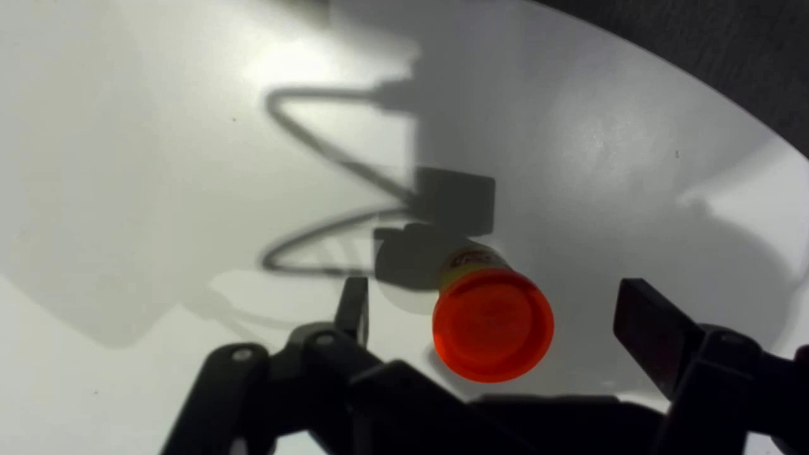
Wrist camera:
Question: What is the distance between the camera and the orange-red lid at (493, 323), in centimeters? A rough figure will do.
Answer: 20 centimeters

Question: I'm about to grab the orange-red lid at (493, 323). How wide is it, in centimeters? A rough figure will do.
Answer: 5 centimeters

